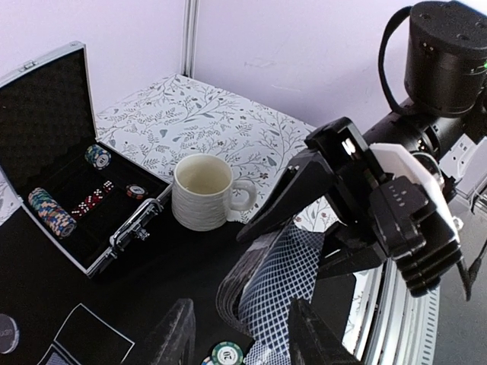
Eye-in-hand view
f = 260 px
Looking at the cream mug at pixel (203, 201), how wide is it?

12.6 centimetres.

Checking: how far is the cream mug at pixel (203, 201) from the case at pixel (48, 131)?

29.6 centimetres.

